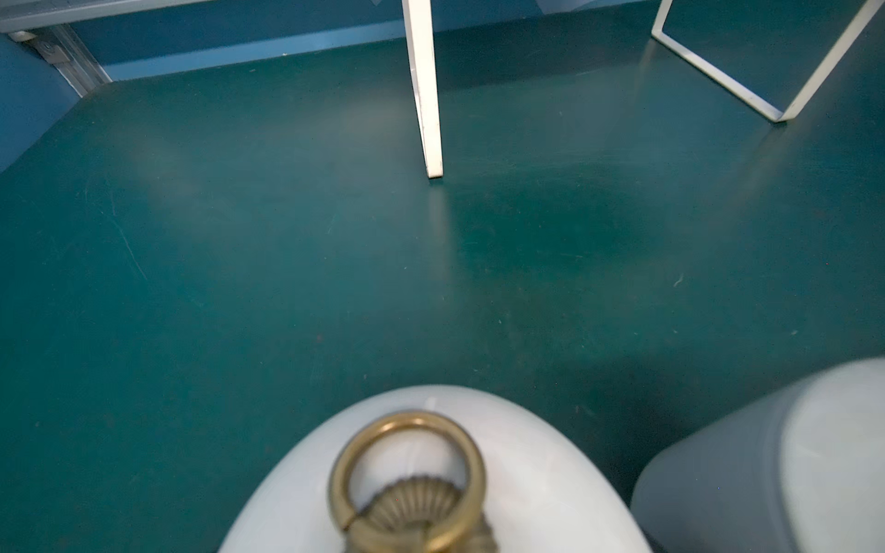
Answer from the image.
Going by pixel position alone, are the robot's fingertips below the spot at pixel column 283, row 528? no
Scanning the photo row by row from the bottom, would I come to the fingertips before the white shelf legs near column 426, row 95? yes
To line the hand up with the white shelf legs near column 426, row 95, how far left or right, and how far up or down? left by 0.3 inches, up by 4.3 inches
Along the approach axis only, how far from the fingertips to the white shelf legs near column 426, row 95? 6.7 inches
